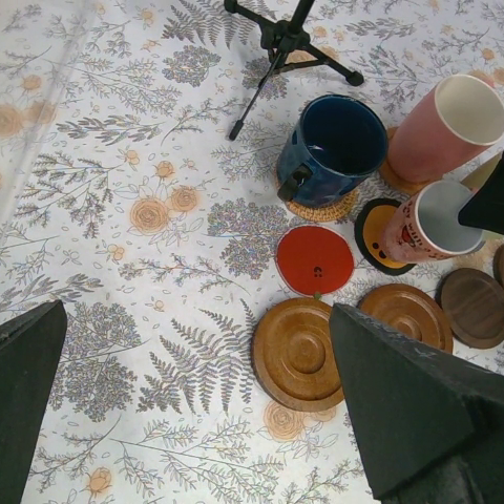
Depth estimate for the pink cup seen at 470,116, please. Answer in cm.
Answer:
46.9
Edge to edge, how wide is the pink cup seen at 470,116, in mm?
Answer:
76
